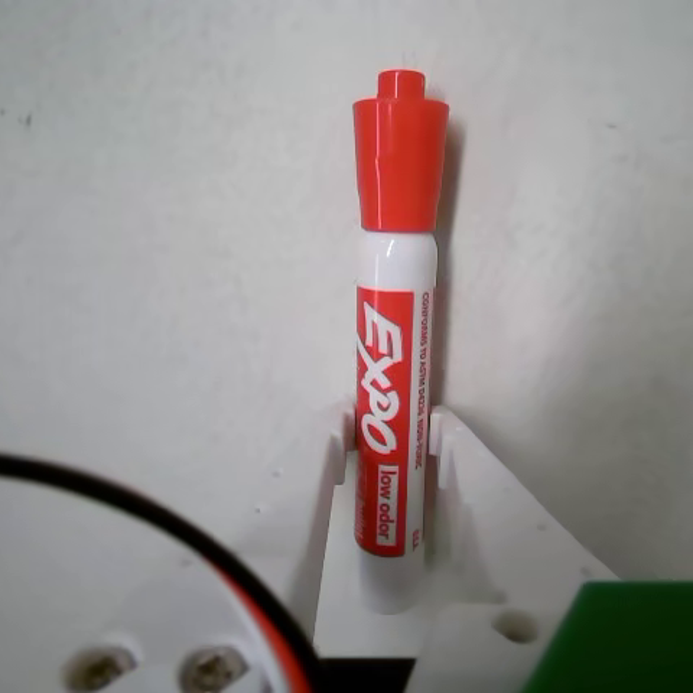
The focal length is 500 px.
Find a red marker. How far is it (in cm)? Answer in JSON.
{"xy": [400, 126], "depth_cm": 10.9}
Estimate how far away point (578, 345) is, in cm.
13.5
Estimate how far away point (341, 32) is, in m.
0.121
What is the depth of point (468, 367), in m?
0.141
